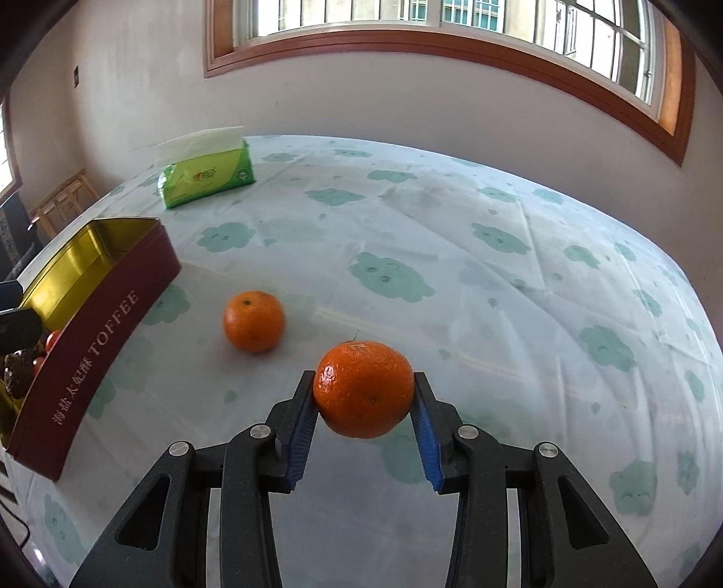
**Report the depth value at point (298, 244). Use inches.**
The depth is 9.2 in.

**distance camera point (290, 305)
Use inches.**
The depth is 7.3 in.

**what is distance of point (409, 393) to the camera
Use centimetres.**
The camera is 10.0 cm from point (409, 393).

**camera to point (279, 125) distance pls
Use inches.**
It's roughly 28.2 in from the lens.

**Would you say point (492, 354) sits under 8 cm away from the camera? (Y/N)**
N

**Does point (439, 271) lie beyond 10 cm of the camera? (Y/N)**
Y

